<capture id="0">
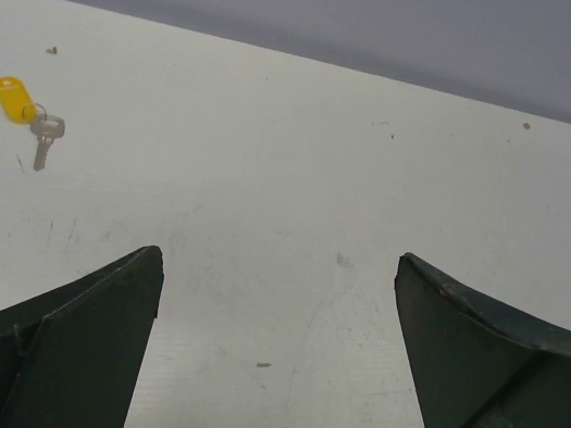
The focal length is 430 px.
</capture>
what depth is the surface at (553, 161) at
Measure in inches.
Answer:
25.1
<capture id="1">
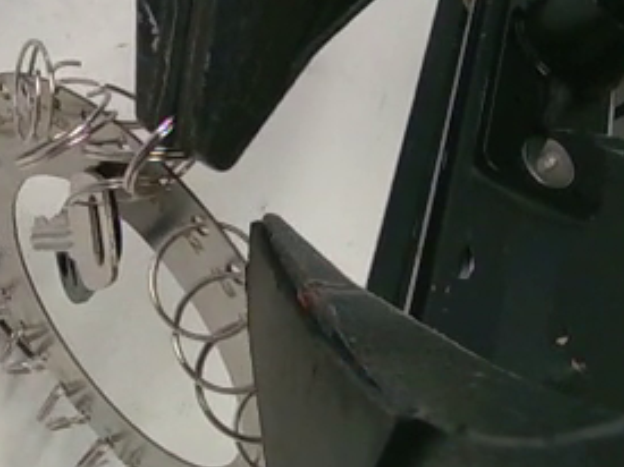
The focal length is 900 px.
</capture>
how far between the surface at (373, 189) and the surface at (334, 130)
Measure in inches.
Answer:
1.4
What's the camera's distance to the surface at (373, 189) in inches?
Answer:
17.4
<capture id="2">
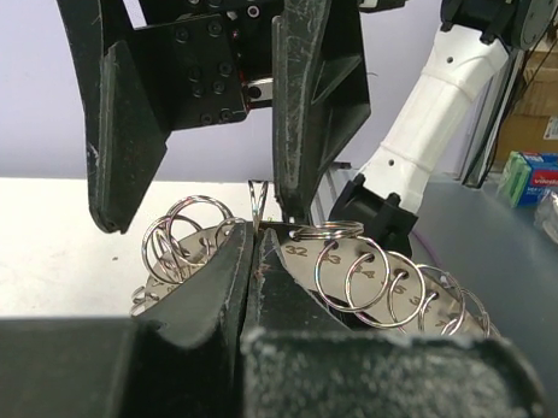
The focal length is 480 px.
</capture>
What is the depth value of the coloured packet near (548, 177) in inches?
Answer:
29.3
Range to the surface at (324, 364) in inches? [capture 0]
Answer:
14.8
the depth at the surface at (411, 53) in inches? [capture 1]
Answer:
19.3
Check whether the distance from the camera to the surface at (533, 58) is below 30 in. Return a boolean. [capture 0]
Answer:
true
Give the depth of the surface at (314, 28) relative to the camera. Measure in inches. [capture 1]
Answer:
5.9
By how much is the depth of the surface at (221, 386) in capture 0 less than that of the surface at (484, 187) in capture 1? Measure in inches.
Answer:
5.3
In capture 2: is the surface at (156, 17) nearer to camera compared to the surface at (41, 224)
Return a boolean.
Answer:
true
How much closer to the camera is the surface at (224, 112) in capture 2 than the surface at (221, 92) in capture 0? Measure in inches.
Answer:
9.8
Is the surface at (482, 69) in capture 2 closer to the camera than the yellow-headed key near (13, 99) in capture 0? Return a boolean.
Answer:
false
